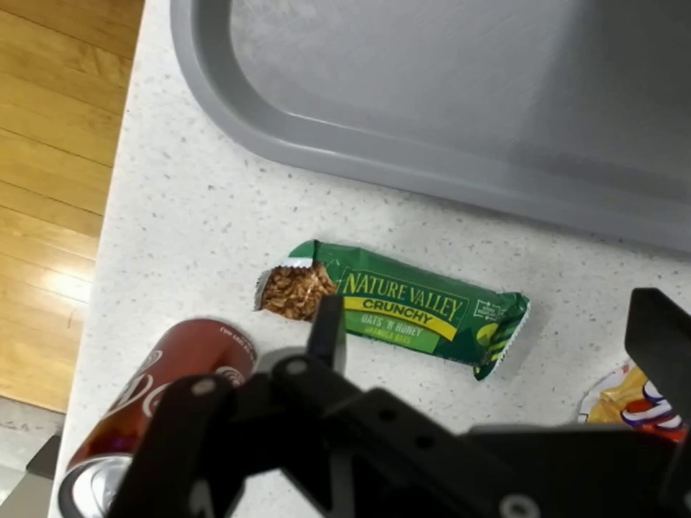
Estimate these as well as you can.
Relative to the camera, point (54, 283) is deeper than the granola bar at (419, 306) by 41.0 inches.
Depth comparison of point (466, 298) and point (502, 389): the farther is point (502, 389).
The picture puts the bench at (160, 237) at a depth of 11.1 inches.
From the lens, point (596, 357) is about 11.5 inches away.
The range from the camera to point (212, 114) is 9.4 inches.
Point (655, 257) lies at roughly 10.5 inches from the camera.
